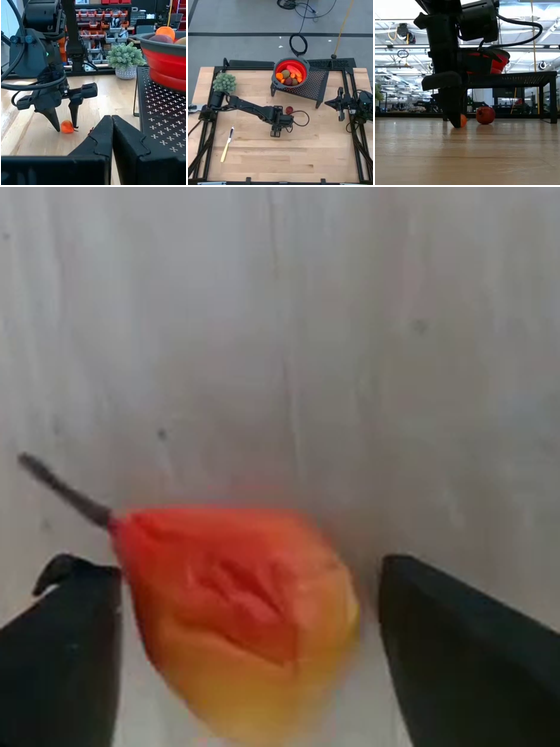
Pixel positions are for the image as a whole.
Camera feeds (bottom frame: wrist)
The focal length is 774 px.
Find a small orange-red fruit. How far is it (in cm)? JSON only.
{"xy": [236, 626], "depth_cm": 9.3}
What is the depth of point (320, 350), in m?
0.10
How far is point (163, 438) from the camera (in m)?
0.11
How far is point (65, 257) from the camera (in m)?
0.11
